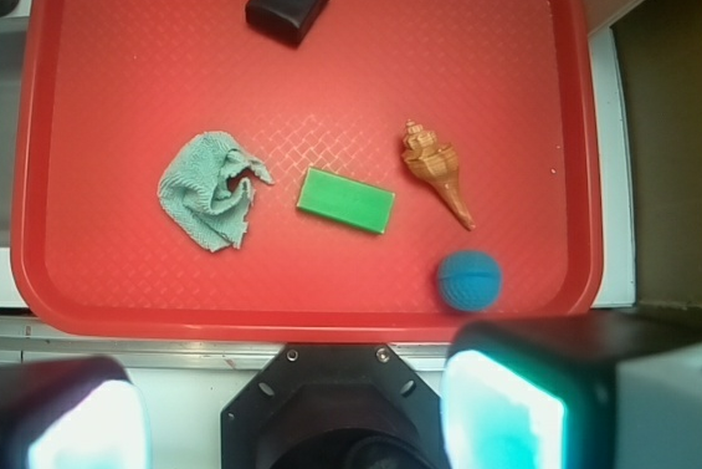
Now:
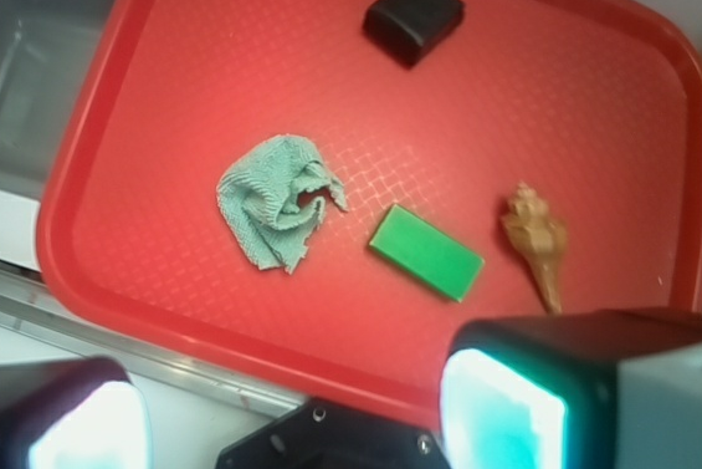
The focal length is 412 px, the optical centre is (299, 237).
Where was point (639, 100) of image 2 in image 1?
[502, 22]
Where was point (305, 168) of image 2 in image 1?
[226, 157]
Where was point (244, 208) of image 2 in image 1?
[185, 204]
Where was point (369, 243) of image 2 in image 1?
[297, 205]
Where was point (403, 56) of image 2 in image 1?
[287, 39]
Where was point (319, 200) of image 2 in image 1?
[245, 181]
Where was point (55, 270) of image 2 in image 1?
[40, 301]
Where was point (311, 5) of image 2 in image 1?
[197, 12]
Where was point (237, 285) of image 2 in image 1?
[199, 270]
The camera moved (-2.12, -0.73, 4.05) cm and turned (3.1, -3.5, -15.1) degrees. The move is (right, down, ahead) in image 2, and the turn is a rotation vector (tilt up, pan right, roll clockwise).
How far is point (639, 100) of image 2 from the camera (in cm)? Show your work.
In image 1: (502, 22)
Lens distortion: too large to triangulate
Estimated depth: about 25.4 cm
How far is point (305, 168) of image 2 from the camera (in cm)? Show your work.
In image 1: (226, 157)
Lens distortion: small
With the camera's turn undone = (226, 157) rotated by (-3.1, 3.5, 15.1) degrees = (272, 168)
Shift in x = 272 - 305 = -33 px
Pixels from centre = 272 - 299 = -27 px
Depth = (focal length * move right - pixels from centre * move ahead) / shift = (412 * (-2.12) - (-27) * 4.05) / (-33) = (-873.44 - (-109.35)) / (-33) = -764.09 / (-33) = 23.2 cm
